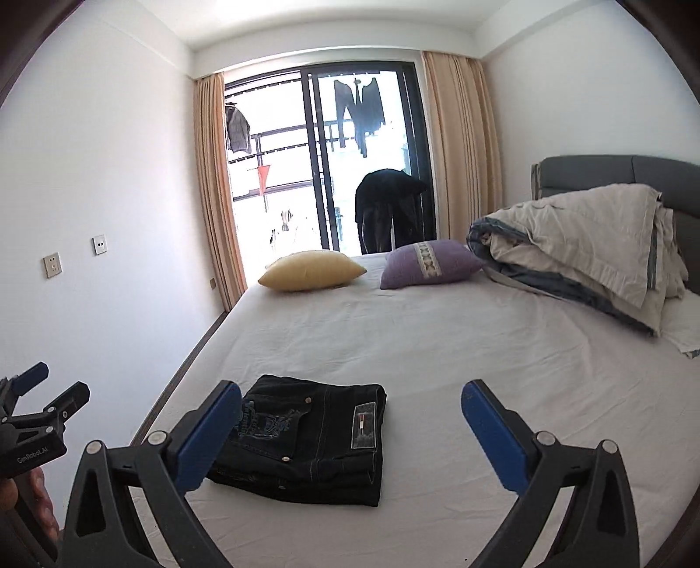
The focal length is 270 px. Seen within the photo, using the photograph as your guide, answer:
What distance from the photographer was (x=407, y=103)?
2.076 metres

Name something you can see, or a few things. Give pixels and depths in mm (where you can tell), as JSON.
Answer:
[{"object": "purple pillow", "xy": [429, 264], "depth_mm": 1021}, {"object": "yellow pillow", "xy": [310, 271], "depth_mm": 1039}, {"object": "crumpled duvet", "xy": [582, 261]}, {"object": "grey headboard", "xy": [613, 171]}]

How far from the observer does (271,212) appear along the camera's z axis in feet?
10.810

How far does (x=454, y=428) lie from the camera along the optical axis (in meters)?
0.386

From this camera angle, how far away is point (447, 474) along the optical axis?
0.306 m

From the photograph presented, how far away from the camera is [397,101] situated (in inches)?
88.48

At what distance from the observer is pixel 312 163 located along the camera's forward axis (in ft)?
7.296

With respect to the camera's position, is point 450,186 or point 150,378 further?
point 450,186

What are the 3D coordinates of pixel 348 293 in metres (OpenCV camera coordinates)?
(-0.007, -0.024, 1.004)

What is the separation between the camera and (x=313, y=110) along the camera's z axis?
207.5 cm

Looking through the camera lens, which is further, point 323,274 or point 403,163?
point 403,163

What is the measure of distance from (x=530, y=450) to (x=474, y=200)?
248.7 centimetres

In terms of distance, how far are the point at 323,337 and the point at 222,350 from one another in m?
0.284

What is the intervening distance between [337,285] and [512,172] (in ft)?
6.645

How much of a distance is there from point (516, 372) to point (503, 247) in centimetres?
66.7

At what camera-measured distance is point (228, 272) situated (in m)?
2.191

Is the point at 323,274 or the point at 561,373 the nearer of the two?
the point at 561,373

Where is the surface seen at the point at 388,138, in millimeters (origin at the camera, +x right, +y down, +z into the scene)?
(408, -1730, 2501)
